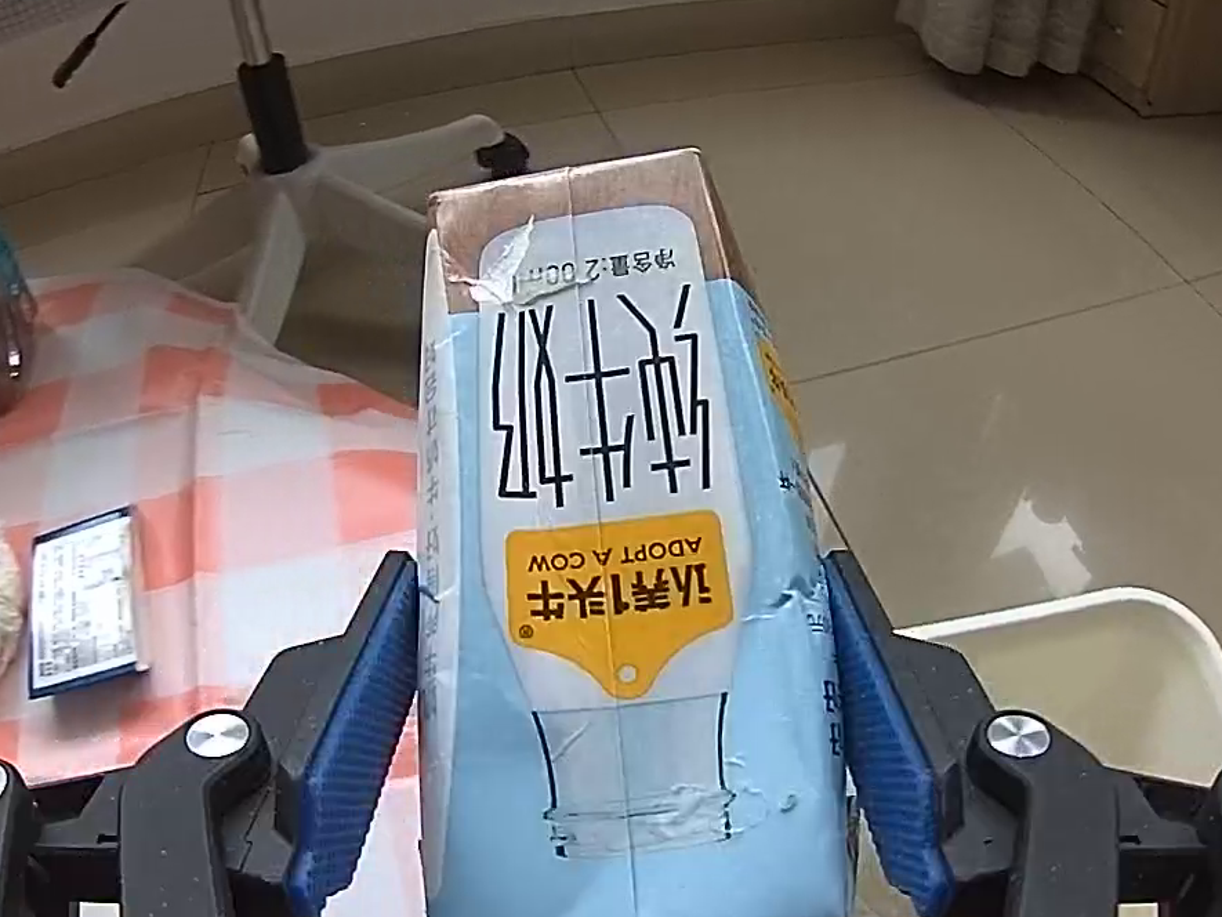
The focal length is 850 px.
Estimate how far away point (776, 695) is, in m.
0.093
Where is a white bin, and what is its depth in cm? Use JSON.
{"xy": [1177, 662], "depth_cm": 29.6}
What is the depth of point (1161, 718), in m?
0.304
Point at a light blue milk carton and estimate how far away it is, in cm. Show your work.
Location: (624, 565)
Edges: (421, 580), (815, 545)
Apparent span = √((815 − 421)² + (580 − 545)²) = 396 px
Physical span ≈ 5.0 cm
Depth = focal length × physical span / apparent span = 850 × 5.0 / 396 = 10.7 cm
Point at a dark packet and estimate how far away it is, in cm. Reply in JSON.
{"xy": [86, 598], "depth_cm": 30.6}
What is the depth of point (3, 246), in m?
0.422
